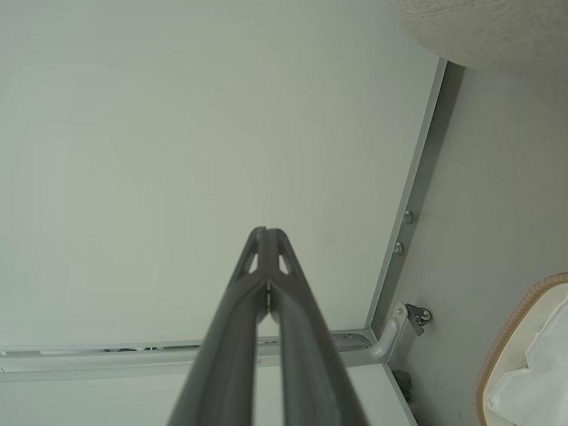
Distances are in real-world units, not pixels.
Going straight from the point at (416, 322) to the point at (378, 70) covers 59 centimeters.
Of the point at (107, 165) and the point at (416, 322), the one farther from the camera is the point at (416, 322).
From the look of it, the point at (344, 202) is 73 centimeters from the camera.
Of the point at (205, 308) and the point at (403, 90), the one in front from the camera's view is the point at (403, 90).
Measured from the camera, the point at (378, 70) is 60 centimeters away.
Between the point at (107, 165) and the point at (170, 293), the distance is 38 centimeters.
The point at (170, 293) appears at a camera distance of 77 centimeters.
